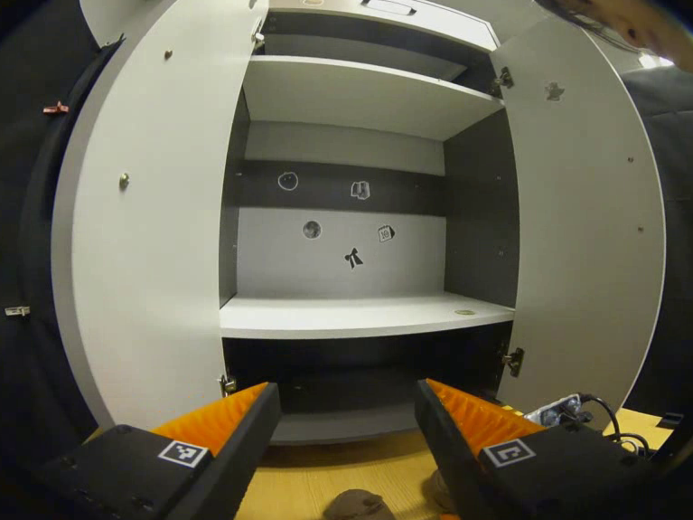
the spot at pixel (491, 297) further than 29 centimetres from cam Yes.
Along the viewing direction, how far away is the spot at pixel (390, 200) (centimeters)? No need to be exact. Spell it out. Sixty-five centimetres.
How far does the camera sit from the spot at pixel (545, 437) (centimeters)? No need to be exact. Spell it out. Six centimetres.
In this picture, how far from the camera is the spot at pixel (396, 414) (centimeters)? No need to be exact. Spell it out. Forty-one centimetres.
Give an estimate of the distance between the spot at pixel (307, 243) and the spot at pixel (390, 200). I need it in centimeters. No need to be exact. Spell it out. Twenty-two centimetres.
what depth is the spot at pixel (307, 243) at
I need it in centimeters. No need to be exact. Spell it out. Sixty-two centimetres.
